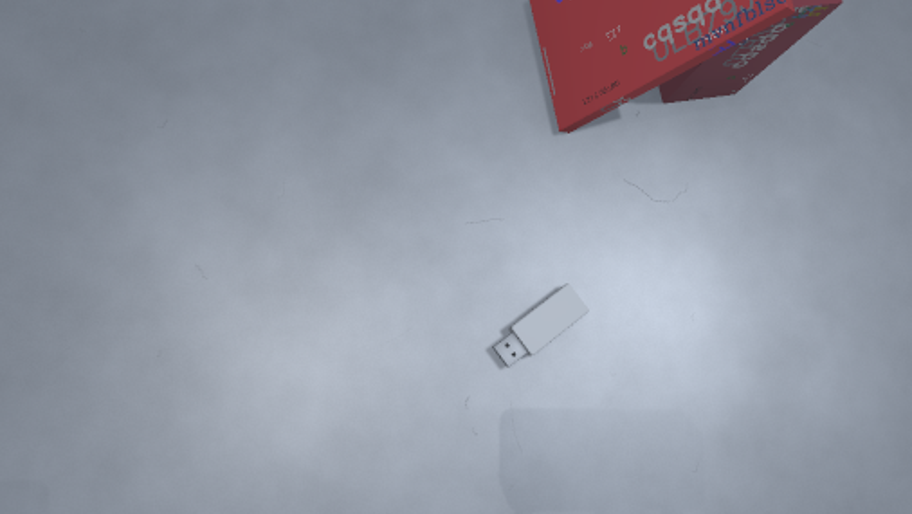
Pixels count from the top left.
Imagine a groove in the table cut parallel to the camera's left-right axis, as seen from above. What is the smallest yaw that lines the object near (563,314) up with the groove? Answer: 37°.
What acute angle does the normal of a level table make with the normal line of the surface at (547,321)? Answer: 0°.
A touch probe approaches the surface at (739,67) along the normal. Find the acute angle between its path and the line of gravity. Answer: 90°.
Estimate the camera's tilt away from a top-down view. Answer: 13°.
